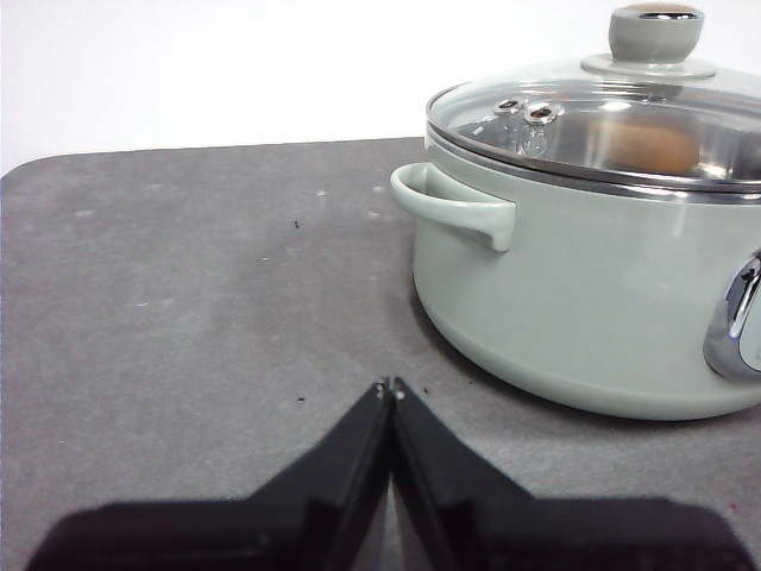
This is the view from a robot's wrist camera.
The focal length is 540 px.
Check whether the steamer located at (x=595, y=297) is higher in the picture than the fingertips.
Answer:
Yes.
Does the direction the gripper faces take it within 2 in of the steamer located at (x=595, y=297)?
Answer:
No.
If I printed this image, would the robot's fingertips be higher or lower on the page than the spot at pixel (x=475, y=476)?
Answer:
Higher.
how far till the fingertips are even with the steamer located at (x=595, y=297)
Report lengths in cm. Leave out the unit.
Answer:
10.8
